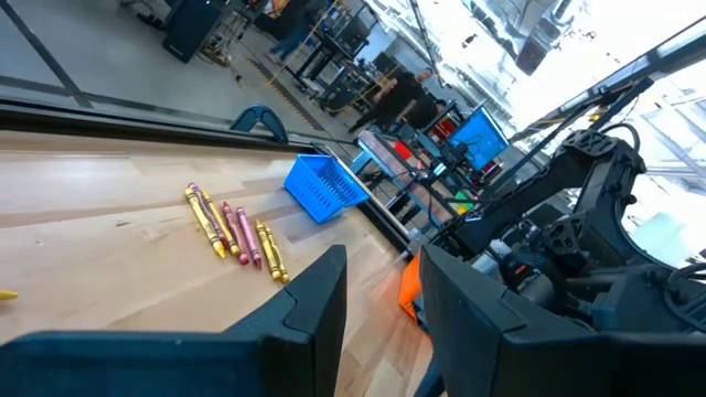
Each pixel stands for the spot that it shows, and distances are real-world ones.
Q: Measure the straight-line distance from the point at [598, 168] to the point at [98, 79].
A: about 94.3 in
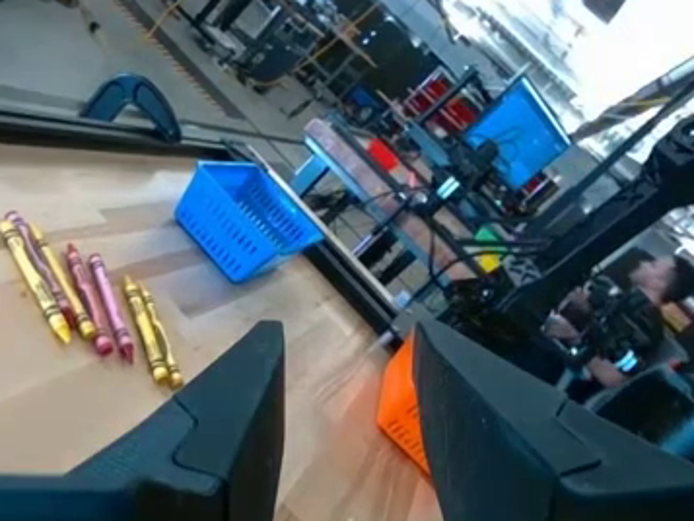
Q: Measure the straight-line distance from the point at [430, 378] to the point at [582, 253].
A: about 26.0 in
